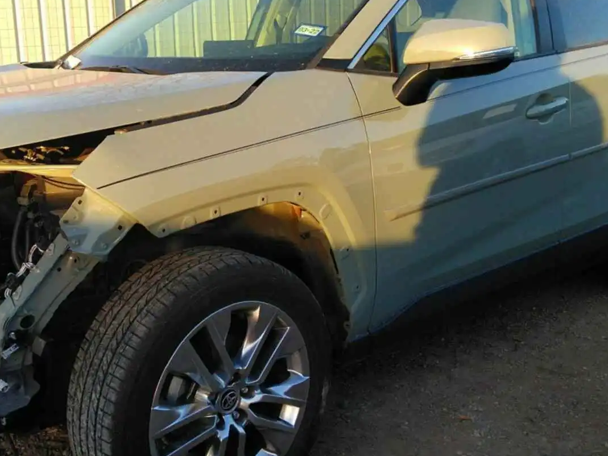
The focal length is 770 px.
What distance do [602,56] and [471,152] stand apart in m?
1.09

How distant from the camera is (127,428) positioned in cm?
207

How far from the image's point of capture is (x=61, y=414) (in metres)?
2.34

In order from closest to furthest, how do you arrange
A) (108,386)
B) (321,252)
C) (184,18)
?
(108,386)
(321,252)
(184,18)

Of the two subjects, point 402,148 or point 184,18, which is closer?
point 402,148

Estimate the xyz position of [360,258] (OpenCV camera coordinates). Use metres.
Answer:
(0.19, 0.10, 2.63)

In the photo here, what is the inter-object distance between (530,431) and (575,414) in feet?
0.83

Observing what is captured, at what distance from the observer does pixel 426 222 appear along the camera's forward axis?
2.83 metres

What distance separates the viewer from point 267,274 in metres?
2.32

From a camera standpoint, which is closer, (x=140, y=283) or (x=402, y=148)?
(x=140, y=283)

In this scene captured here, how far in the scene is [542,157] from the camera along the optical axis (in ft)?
10.7

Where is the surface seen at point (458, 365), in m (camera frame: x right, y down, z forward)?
(0.68, 0.61, 3.59)

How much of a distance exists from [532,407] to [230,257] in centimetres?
160

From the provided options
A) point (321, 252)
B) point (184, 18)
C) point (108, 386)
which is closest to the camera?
point (108, 386)

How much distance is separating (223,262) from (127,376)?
0.43 meters

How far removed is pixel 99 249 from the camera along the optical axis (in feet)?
6.66

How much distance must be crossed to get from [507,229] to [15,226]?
1917mm

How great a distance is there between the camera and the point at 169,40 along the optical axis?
10.6 ft

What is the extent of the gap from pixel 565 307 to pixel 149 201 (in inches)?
114

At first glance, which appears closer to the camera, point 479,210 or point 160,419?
point 160,419

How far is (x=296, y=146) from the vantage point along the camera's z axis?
241 cm

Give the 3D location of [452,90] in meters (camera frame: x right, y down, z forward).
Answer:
(0.54, -0.51, 2.87)

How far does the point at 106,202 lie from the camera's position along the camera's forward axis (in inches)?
81.4
